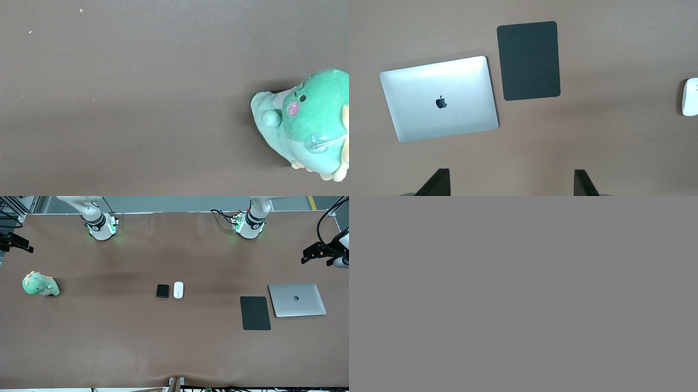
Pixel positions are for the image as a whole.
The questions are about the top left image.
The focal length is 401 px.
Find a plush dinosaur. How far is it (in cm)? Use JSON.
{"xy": [316, 125], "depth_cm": 45.3}
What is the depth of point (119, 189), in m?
0.662
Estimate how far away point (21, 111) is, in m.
0.631
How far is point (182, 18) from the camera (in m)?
0.584
